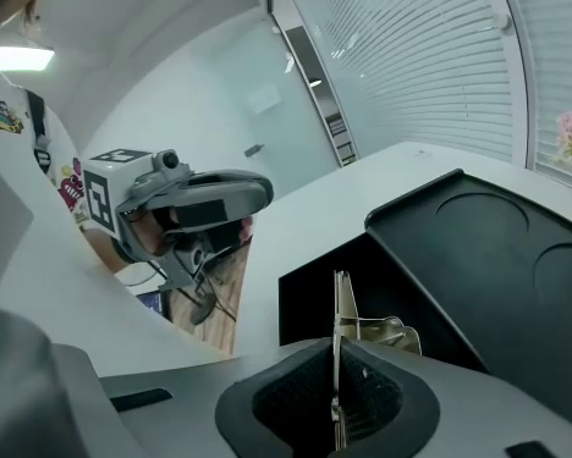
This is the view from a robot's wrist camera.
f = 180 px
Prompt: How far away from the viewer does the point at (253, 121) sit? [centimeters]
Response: roughly 197 centimeters

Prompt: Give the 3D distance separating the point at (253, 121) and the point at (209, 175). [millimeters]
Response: roughly 2130 millimeters

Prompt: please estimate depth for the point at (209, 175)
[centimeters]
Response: roughly 20 centimeters

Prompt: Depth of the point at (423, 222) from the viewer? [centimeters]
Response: roughly 14 centimeters

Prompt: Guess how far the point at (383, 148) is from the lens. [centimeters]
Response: roughly 84 centimeters

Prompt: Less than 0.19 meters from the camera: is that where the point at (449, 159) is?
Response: no

